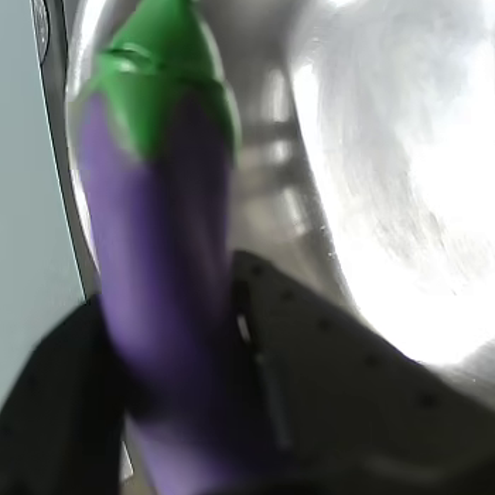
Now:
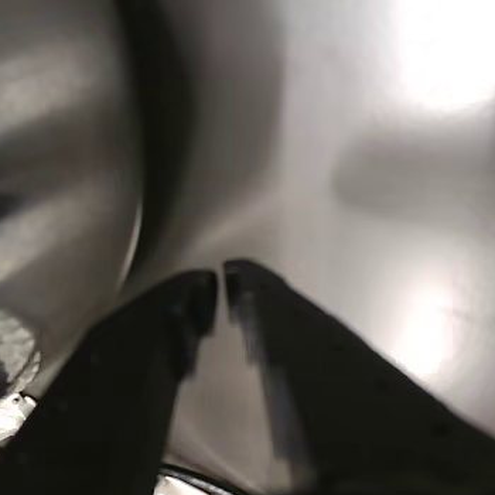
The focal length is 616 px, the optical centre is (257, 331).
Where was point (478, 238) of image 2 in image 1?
out of view
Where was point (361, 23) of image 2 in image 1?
out of view
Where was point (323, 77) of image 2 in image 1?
out of view
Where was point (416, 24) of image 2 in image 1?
out of view
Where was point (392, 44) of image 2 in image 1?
out of view
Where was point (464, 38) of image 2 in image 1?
out of view
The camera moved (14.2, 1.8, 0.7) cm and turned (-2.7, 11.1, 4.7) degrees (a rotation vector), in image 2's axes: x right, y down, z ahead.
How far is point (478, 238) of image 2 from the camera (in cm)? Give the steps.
Same point in image 1: out of view, so can't triangulate
Depth ≈ 13.1 cm
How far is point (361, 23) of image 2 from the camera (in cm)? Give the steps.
Same point in image 1: out of view, so can't triangulate
Depth ≈ 11.7 cm
